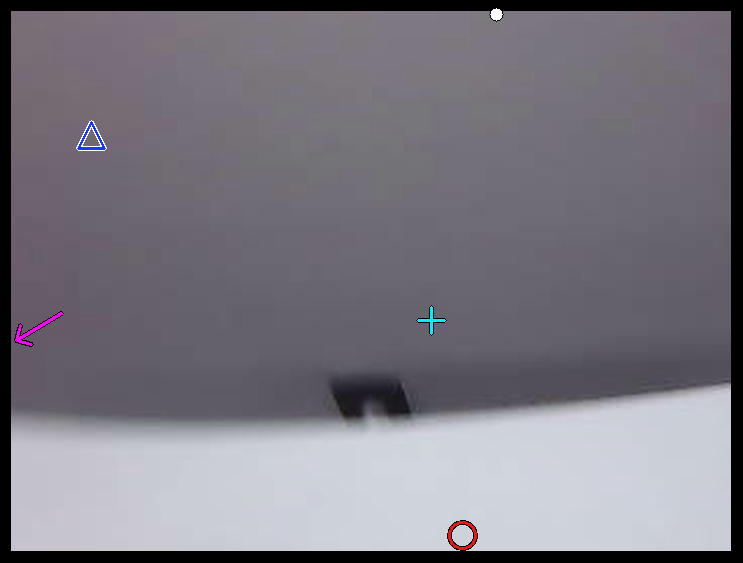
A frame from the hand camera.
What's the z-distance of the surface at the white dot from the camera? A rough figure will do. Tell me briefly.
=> Maybe 74 centimeters.
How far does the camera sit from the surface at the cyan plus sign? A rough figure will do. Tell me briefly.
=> I'd say 97 centimeters.
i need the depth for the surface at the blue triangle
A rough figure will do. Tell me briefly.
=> Roughly 95 centimeters.
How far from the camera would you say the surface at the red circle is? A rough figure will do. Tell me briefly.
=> About 50 centimeters.
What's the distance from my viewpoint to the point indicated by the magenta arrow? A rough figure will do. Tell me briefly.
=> Depth: 119 centimeters.
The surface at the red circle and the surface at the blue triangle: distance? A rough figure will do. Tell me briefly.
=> It comes to 62 centimeters.
